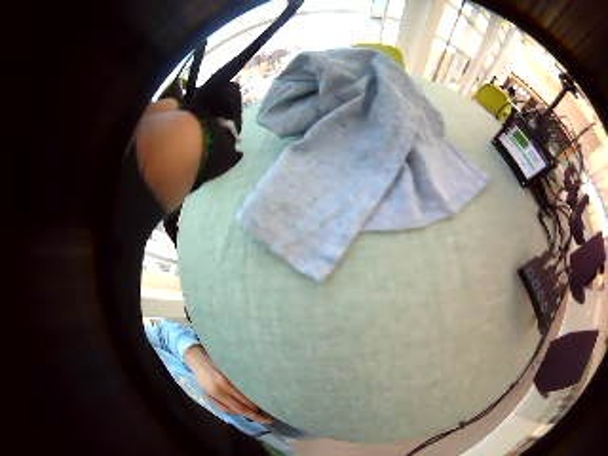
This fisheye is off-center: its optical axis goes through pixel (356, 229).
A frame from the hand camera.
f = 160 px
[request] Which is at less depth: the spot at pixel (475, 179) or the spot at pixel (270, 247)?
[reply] The spot at pixel (270, 247).
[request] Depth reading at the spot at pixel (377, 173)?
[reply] 6.2 in.
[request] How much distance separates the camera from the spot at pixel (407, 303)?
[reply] 5.1 in.
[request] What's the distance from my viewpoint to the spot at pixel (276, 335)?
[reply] 4.8 in.
